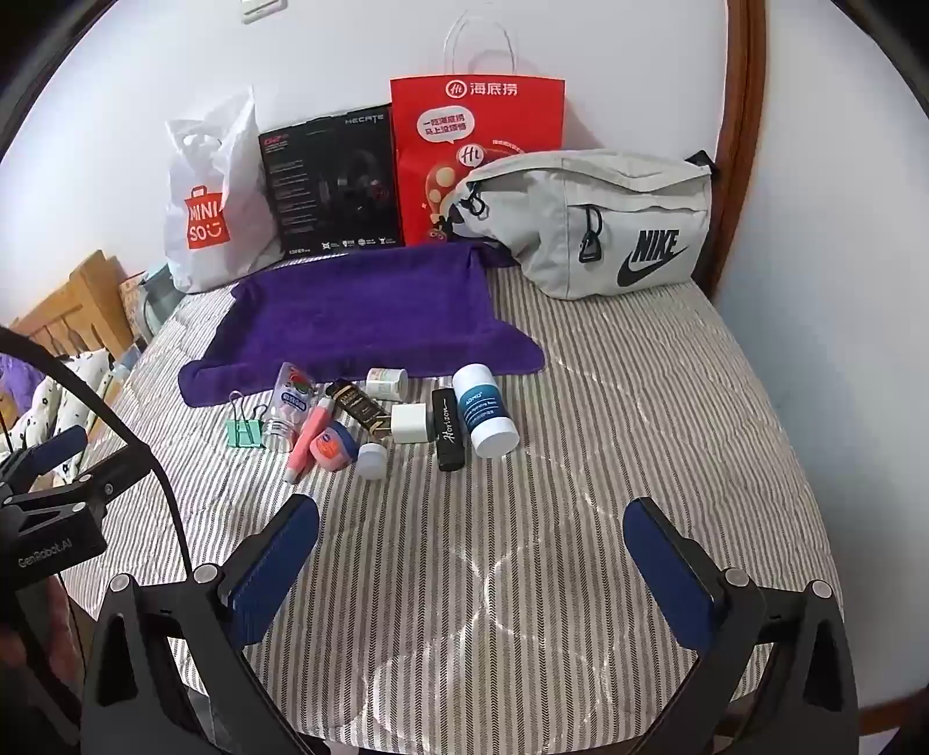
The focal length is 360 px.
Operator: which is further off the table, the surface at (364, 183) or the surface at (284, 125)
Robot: surface at (284, 125)
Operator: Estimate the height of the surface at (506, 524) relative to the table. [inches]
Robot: 0.0
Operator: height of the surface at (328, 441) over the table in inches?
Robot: 0.7
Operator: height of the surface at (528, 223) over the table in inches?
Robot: 3.6
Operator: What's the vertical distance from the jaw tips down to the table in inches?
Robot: 5.0
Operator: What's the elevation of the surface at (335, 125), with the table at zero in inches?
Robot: 8.7
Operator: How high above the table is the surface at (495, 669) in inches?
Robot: 0.0
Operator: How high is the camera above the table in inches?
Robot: 9.8
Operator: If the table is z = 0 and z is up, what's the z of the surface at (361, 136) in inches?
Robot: 7.7
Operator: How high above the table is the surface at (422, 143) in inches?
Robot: 7.0
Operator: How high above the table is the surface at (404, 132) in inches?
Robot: 7.7
